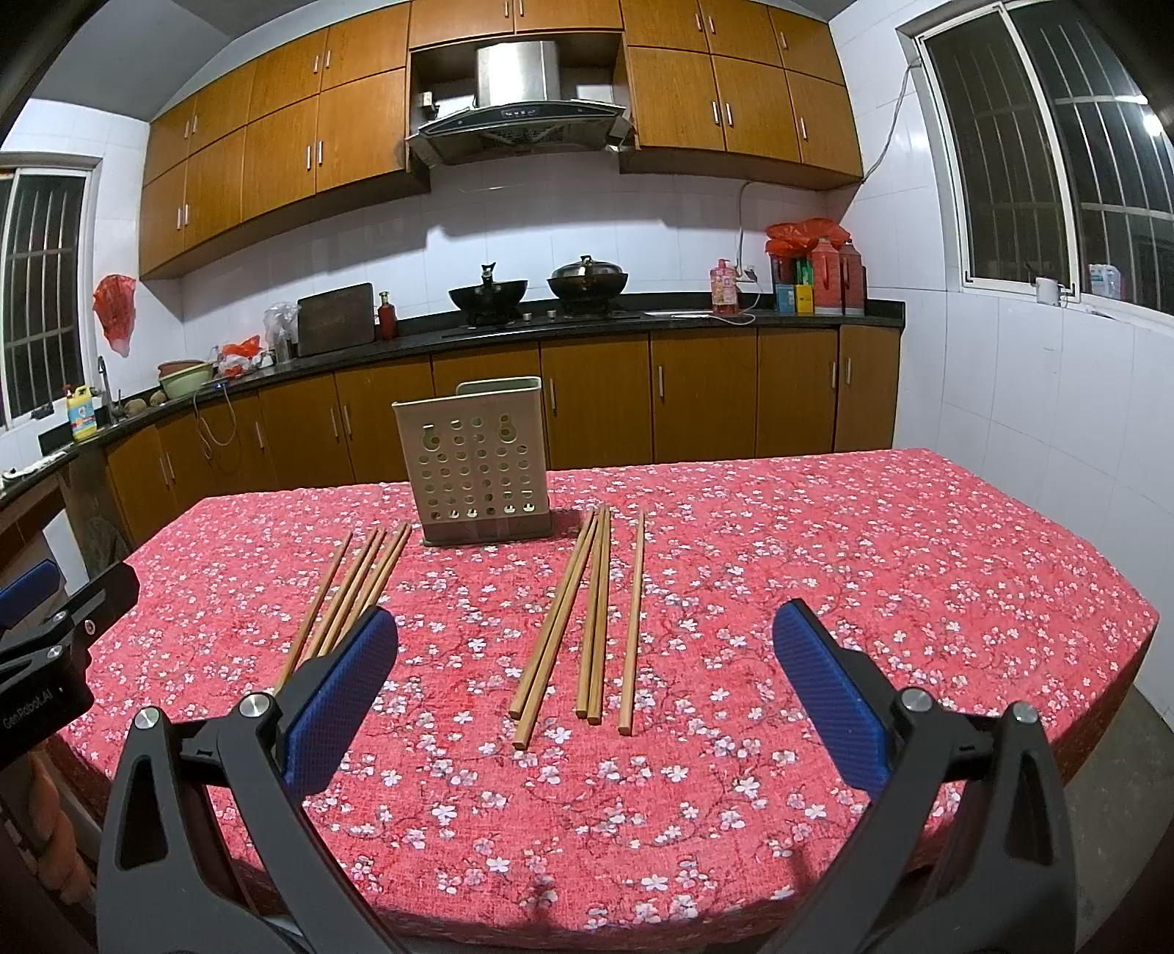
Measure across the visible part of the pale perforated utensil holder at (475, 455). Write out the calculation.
Real size: about 12.5 cm
Edge pixels: (408, 469), (544, 455)
Apparent size = sqrt((544 - 408)^2 + (469 - 455)^2) = 137 px
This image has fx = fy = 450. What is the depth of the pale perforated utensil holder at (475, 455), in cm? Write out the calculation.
Distance = focal length * real size / apparent size = 450 * 12.5 / 137 = 41.1 cm
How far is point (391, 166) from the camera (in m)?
1.334
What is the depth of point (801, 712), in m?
0.209
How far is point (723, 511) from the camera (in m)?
0.451
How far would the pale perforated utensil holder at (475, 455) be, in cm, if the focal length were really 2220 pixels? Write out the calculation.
Distance = focal length * real size / apparent size = 2220 * 12.5 / 137 = 202.6 cm
